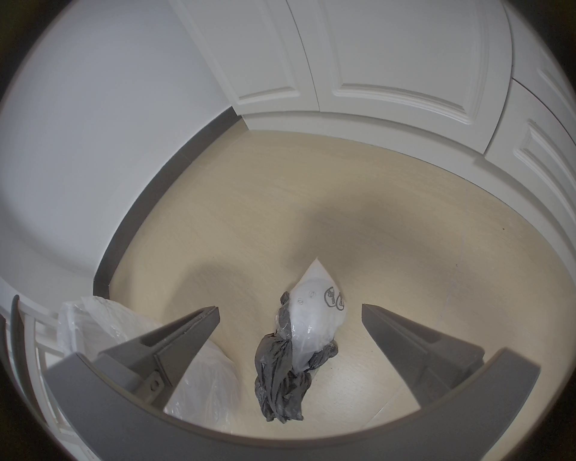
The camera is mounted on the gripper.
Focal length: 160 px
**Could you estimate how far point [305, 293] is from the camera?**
17.2 centimeters

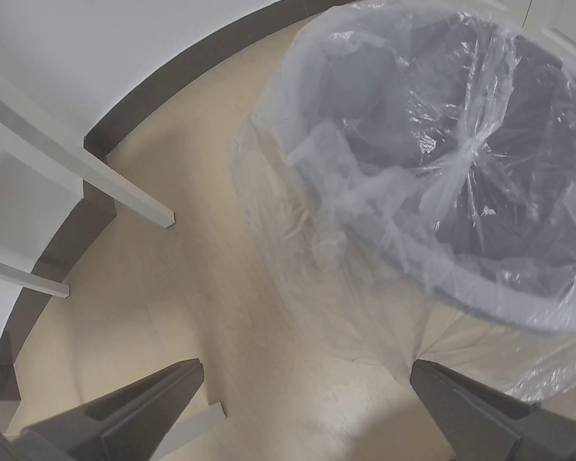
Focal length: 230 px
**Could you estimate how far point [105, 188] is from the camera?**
28.0 centimeters

